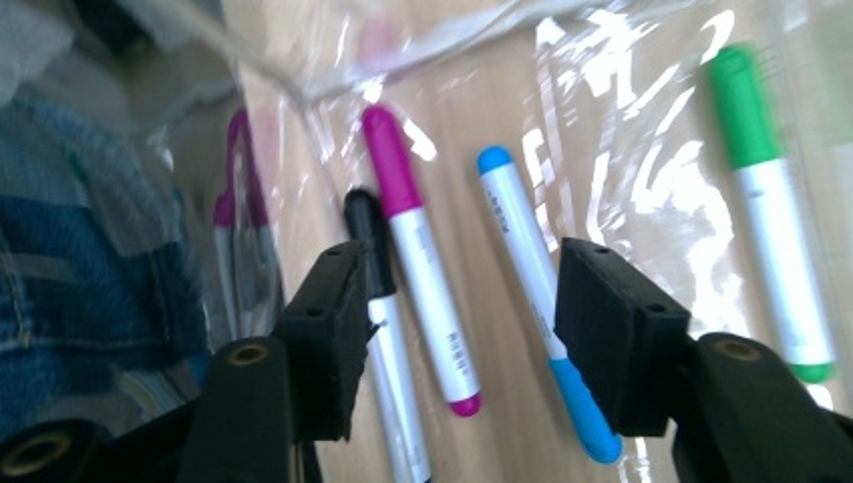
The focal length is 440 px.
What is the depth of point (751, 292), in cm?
18.1
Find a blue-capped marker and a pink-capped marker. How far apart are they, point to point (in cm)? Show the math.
Blue-capped marker: pixel (499, 176), depth ~ 17.8 cm
Pink-capped marker: pixel (403, 212), depth ~ 18.0 cm
Gap in the image plane ~ 4.2 cm
Depth gap = 18.0 - 17.8 = 0.2 cm
Straight-line distance = sqrt(gap in the image plane**2 + depth gap**2) = sqrt(4.2**2 + 0.2**2) = 4.2 cm
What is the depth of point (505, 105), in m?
0.189
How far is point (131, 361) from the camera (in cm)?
19.3
